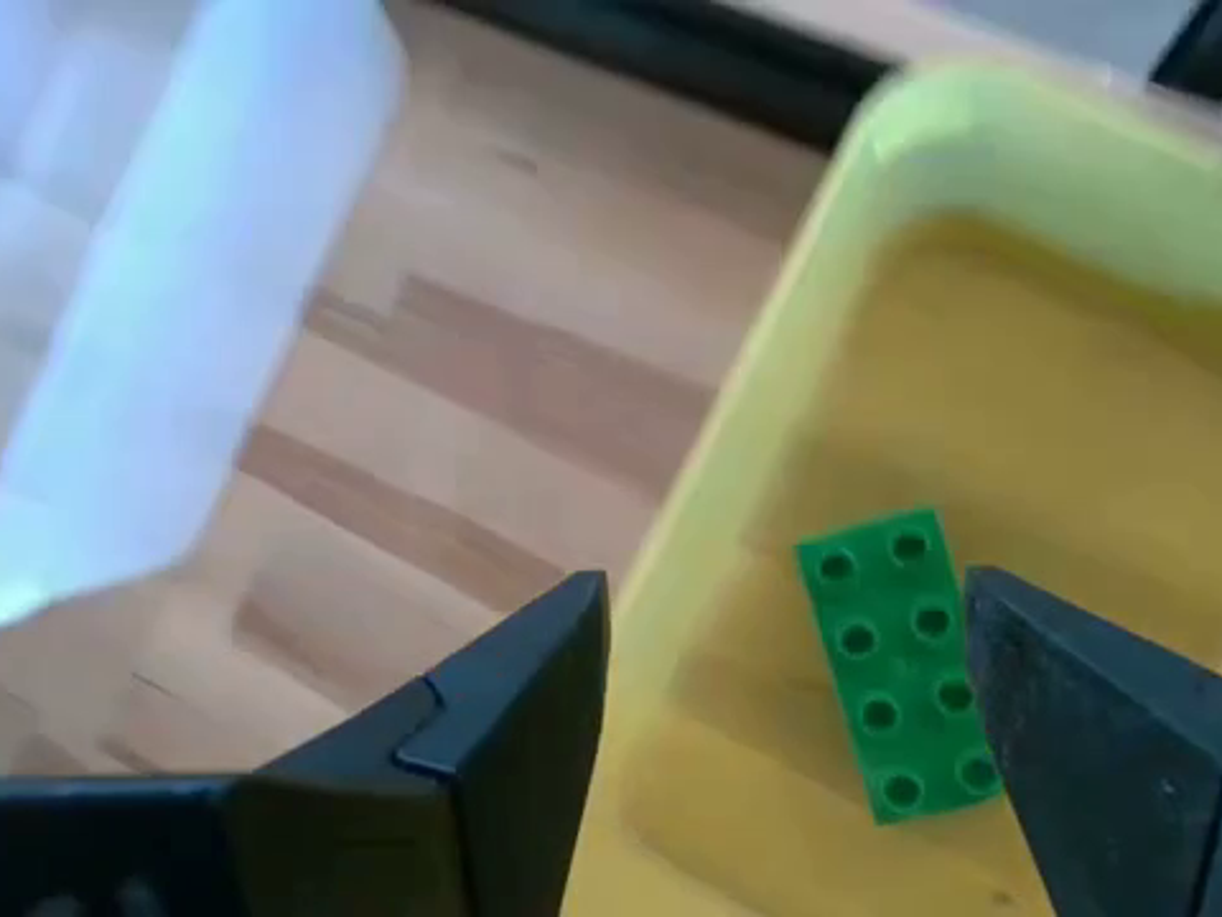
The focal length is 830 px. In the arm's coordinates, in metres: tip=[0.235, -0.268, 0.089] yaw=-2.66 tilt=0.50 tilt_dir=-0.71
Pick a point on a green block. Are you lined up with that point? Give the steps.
Green block: at (879, 569)
Spot straight below the gripper: (830, 580)
Error right in the image ≈ 0.010 m
Error up in the image ≈ 0.002 m
Image right, in the arm's axes = (cos(yaw), sin(yaw)) = (cos(-2.66), sin(-2.66)) = (-0.886, -0.463)
Image up, in the arm's axes = (-sin(yaw), cos(yaw)) = (0.463, -0.886)
Move = error right · image right + error up · image up = 0.010 · (-0.886, -0.463) + 0.002 · (0.463, -0.886) = (-0.008, -0.006) m
Goal = tip + move = (0.235, -0.268) + (-0.008, -0.006) = (0.227, -0.274) m
Distance to move = √((-0.008)² + (-0.006)²) = 0.010 m
Lined up (within 0.02 m)? 0.010 < 0.02, so yes
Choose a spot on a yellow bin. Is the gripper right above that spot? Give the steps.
Yellow bin: at (1098, 347)
Spot straight below the gripper: (830, 580)
Error right in the image ≈ 0.061 m
Error up in the image ≈ 0.053 m
Image right, in the arm's axes = (cos(yaw), sin(yaw)) = (cos(-2.66), sin(-2.66)) = (-0.886, -0.463)
Image up, in the arm's axes = (-sin(yaw), cos(yaw)) = (0.463, -0.886)
Move = error right · image right + error up · image up = 0.061 · (-0.886, -0.463) + 0.053 · (0.463, -0.886) = (-0.030, -0.075) m
Goal = tip + move = (0.235, -0.268) + (-0.030, -0.075) = (0.205, -0.343) m
Distance to move = √((-0.030)² + (-0.075)²) = 0.081 m
Lined up (within 0.02 m)? 0.081 ≥ 0.02, so no
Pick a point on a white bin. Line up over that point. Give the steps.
White bin: at (187, 105)
Spot straight below the gripper: (830, 580)
Error right in the image ≈ -0.122 m
Error up in the image ≈ 0.094 m
Image right, in the arm's axes = (cos(yaw), sin(yaw)) = (cos(-2.66), sin(-2.66)) = (-0.886, -0.463)
Image up, in the arm's axes = (-sin(yaw), cos(yaw)) = (0.463, -0.886)
Move = error right · image right + error up · image up = -0.122 · (-0.886, -0.463) + 0.094 · (0.463, -0.886) = (0.152, -0.027) m
Goal = tip + move = (0.235, -0.268) + (0.152, -0.027) = (0.387, -0.295) m
Distance to move = √(0.152² + (-0.027)²) = 0.154 m
Lined up already (within 0.02 m)? 0.154 ≥ 0.02, so no
